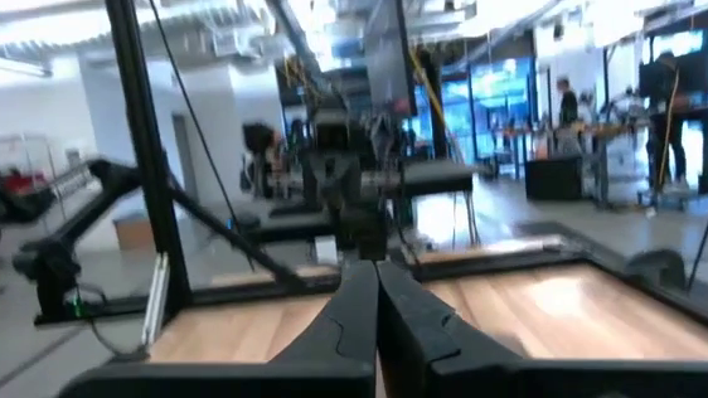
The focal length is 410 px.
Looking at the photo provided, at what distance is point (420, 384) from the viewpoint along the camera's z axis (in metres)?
0.067

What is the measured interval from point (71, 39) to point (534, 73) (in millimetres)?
5380

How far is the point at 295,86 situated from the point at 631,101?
3.818 meters

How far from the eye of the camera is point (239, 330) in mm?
633

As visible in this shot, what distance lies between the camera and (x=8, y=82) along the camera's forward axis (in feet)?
14.428

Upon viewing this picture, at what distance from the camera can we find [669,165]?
14.320 feet

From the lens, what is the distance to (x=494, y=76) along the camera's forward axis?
5385mm

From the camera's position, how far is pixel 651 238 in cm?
350.5

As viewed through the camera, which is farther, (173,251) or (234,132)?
(234,132)

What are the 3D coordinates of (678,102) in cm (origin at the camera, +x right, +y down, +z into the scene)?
(328.9, -97.8, 421.9)

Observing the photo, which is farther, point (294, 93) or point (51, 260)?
point (294, 93)

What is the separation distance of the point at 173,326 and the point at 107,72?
17.100ft

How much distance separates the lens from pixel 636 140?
4.661 m

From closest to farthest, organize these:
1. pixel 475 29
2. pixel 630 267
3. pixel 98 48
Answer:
pixel 630 267
pixel 98 48
pixel 475 29

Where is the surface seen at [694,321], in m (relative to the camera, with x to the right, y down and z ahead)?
(0.412, 0.149, 0.499)

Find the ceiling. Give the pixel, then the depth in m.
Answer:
(27, 29), 4.087 m

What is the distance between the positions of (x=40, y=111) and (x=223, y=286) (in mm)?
5025

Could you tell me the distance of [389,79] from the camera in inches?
56.20
